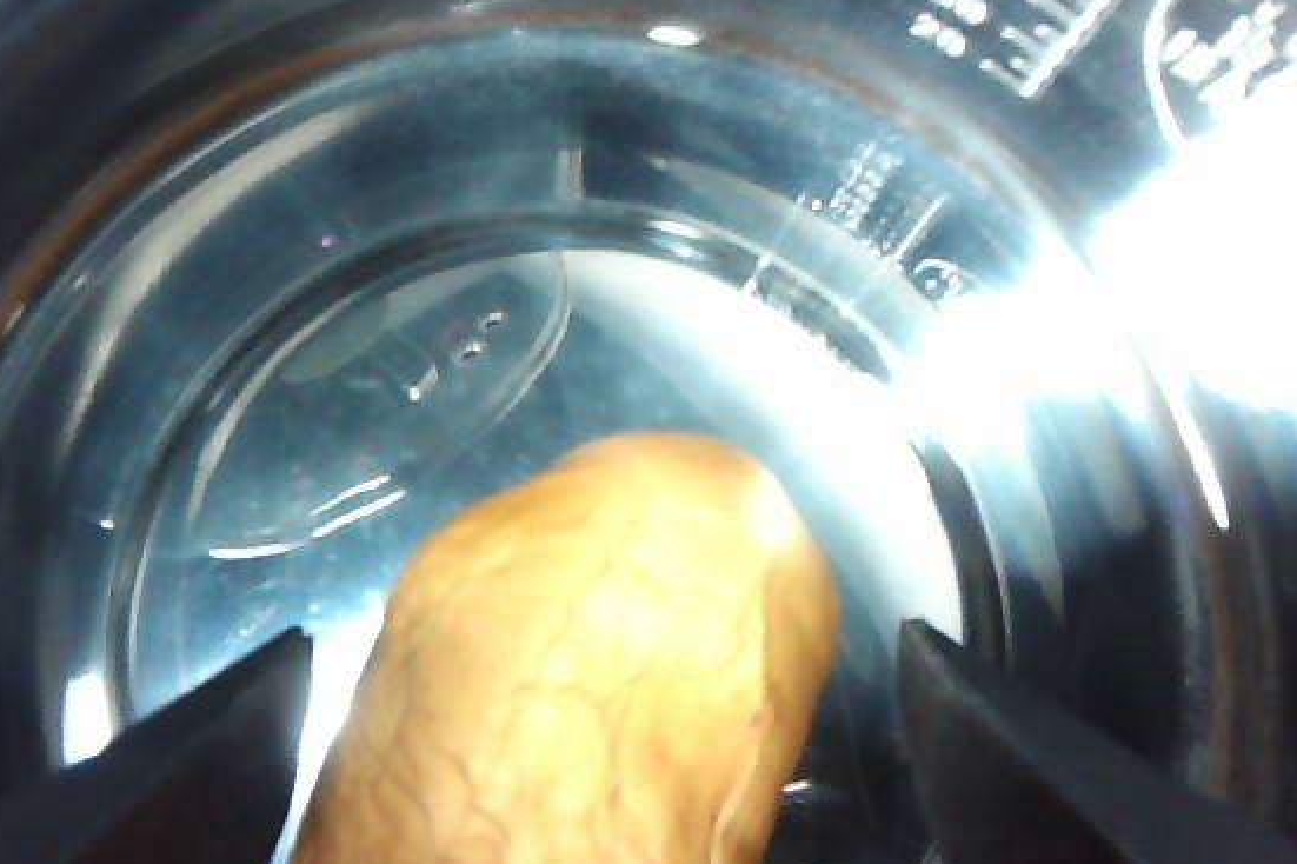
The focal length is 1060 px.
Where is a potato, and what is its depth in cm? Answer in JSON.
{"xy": [547, 794], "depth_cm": 9.7}
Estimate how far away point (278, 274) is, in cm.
17.0
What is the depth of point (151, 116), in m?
0.15
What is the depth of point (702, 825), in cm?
9.7
